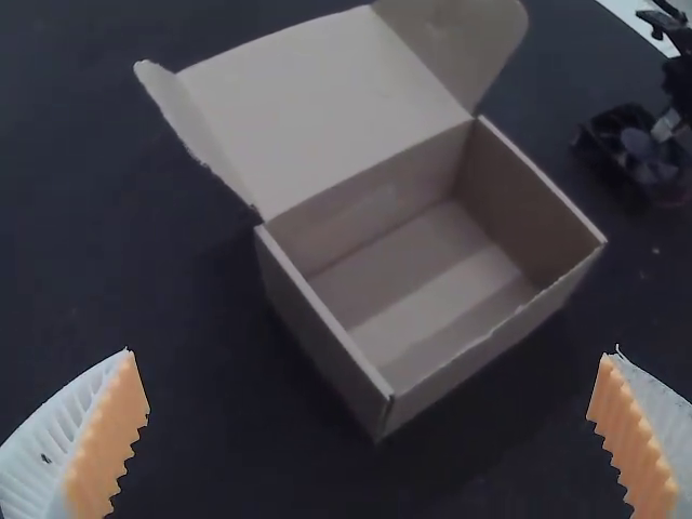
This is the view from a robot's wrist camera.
- farther one between the point at (235,208) and the point at (256,147): the point at (235,208)
- depth at the point at (506,421): 37.5 cm
- the point at (411,408) camera range: 33.6 cm
- depth of the point at (208,128): 34.9 cm
- the point at (88,321) range from camera: 38.7 cm
- the point at (88,321)–the point at (235,208) distance: 14.6 cm
